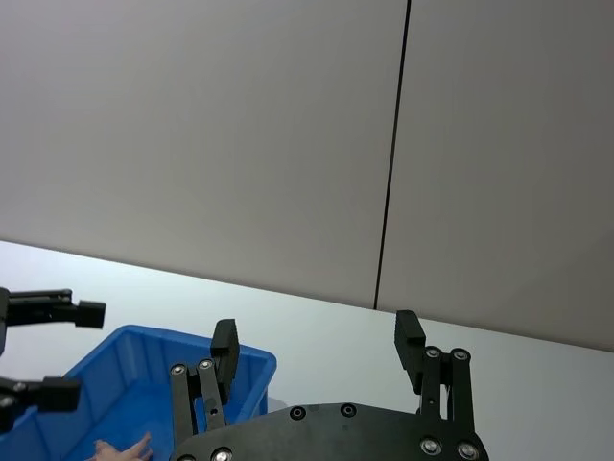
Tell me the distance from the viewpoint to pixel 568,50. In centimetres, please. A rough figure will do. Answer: 39 cm
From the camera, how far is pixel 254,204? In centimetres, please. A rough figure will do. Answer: 56 cm
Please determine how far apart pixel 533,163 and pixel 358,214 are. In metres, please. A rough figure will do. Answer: 0.22 m
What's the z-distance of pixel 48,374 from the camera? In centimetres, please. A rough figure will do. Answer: 44 cm
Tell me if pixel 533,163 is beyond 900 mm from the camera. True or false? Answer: false
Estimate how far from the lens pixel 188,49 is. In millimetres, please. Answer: 502 mm
